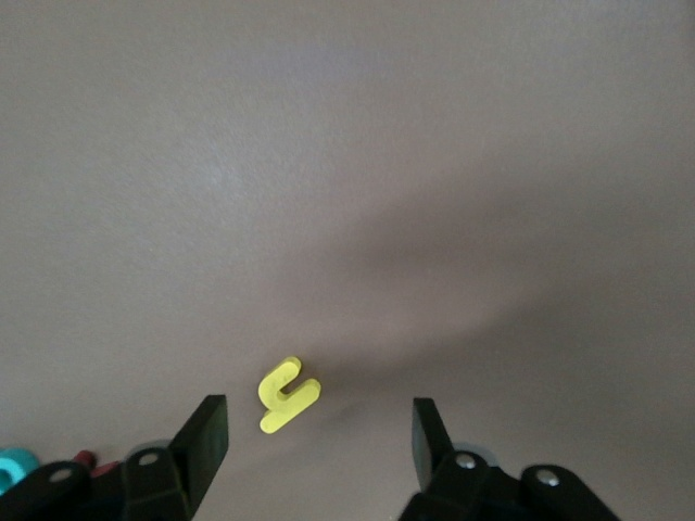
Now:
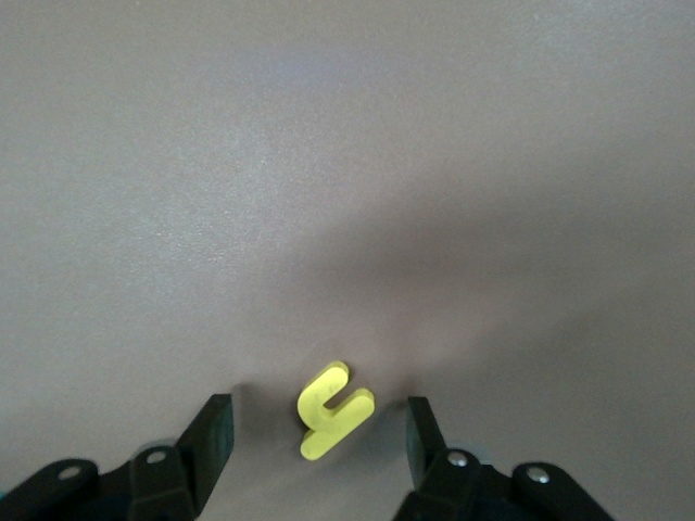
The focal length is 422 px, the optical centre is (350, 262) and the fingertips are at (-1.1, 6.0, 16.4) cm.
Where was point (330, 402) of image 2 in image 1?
[284, 388]
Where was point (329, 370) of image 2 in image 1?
[284, 364]
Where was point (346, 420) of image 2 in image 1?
[297, 403]
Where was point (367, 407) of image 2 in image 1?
[313, 394]
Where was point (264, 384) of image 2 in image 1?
[233, 373]
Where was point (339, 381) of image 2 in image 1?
[292, 373]
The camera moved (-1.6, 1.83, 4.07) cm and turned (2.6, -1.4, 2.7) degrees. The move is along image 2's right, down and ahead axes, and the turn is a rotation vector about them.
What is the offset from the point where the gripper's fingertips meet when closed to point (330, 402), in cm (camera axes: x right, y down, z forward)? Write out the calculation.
Same point in image 1: (284, 388)
Lens distortion: small
Corrected for the turn = (284, 388) rotated by (-2.6, 1.4, -2.7) degrees = (300, 411)
Disparity in x = 300 − 330 = -30 px
Pixels from centre = 300 − 350 = -50 px
Depth = (focal length × move right − pixels from centre × move ahead) / disparity = (422 × (-1.6) − (-50) × 4.07) / (-30) = (-675.2 − (-203.5)) / (-30) = -471.7 / (-30) = 15.7 cm
Right of the camera = (x − centre x) × depth / focal length = (330 − 350) × 15.7 / 422 = -0.7 cm
Down from the camera = (y − centre y) × depth / focal length = (402 − 262) × 15.7 / 422 = 5.2 cm
From the fingertips = (right, down, depth) − fingertips = (-0.7, 5.2, 15.7) − (-1.1, 6.0, 16.4) = (0.4, -0.8, -0.7) cm
Would the fingertips close on that exact spot? yes
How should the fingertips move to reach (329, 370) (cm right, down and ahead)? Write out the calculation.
Same point in image 1: (284, 364)
Lens distortion: small
Corrected for the turn = (284, 364) rotated by (-2.6, 1.4, -2.7) degrees = (299, 387)
Disparity in x = 299 − 329 = -30 px
Pixels from centre = 299 − 350 = -51 px
Depth = (focal length × move right − pixels from centre × move ahead) / disparity = (422 × (-1.6) − (-51) × 4.07) / (-30) = (-675.2 − (-207.57)) / (-30) = -467.63 / (-30) = 15.6 cm
Right of the camera = (x − centre x) × depth / focal length = (329 − 350) × 15.6 / 422 = -0.8 cm
Down from the camera = (y − centre y) × depth / focal length = (370 − 262) × 15.6 / 422 = 4.0 cm
From the fingertips = (right, down, depth) − fingertips = (-0.8, 4.0, 15.6) − (-1.1, 6.0, 16.4) = (0.3, -2.0, -0.8) cm
Would the fingertips close on that exact spot? no
